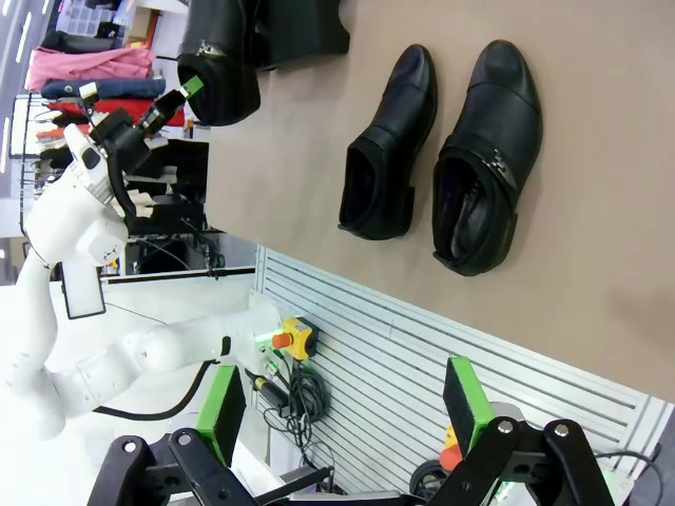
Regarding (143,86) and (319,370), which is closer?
(319,370)

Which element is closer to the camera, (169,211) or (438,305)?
(438,305)

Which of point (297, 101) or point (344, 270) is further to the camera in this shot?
point (297, 101)

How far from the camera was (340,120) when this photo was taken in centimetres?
60.8

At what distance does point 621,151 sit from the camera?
30.3 centimetres

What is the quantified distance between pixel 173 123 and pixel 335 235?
68.73 inches

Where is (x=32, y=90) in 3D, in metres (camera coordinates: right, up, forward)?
(-1.659, 0.926, 1.457)

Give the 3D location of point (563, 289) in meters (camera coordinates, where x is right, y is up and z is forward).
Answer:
(0.249, -0.032, 0.367)

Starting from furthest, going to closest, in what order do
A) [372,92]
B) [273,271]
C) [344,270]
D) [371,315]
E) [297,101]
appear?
[273,271], [371,315], [297,101], [344,270], [372,92]

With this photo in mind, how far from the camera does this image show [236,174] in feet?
2.91

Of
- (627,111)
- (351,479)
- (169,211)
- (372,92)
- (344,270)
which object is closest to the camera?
(627,111)

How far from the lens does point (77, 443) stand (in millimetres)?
885

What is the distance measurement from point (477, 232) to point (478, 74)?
0.18 m

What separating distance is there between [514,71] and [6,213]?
19.585ft

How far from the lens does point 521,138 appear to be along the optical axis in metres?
0.35

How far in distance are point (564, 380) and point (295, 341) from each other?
1.975 feet

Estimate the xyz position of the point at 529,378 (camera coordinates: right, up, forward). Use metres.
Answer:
(0.302, -0.186, 0.525)

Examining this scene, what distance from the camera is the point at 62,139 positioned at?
1.52m

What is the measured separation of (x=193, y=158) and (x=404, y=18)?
187.3 centimetres

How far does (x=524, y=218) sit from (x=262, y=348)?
2.460 feet

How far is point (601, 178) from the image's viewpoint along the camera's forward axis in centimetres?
32.4

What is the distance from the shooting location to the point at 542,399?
0.51m

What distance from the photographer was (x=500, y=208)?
1.175 feet
